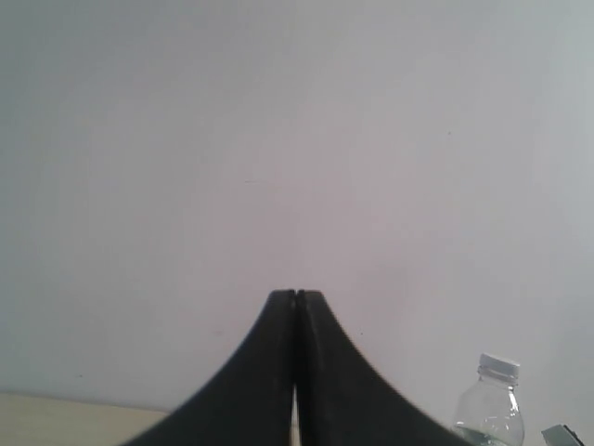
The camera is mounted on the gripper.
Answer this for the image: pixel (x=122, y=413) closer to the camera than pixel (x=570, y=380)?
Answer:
Yes.
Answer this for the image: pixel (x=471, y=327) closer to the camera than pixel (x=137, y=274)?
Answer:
No.
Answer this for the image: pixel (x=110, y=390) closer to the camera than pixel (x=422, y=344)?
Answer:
Yes.
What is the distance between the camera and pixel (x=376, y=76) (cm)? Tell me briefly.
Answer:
Along the camera's viewing axis, pixel (x=376, y=76) is 67.8 centimeters out.
